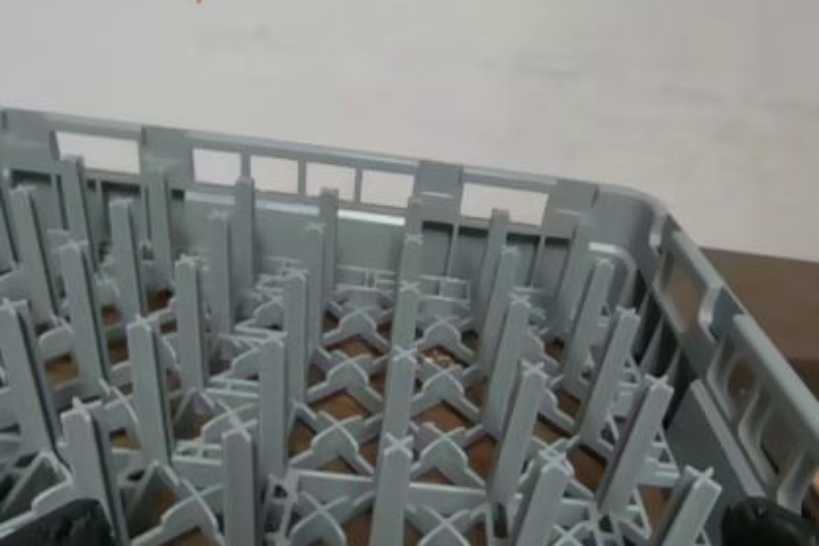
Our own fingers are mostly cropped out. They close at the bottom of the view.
- Guess how far the grey dish rack at (367, 349) is from the lens.
- roughly 401 millimeters
- How far do the fingertips need to slide left or right to match up with the grey dish rack at (367, 349)?
- 28 millimeters to the left
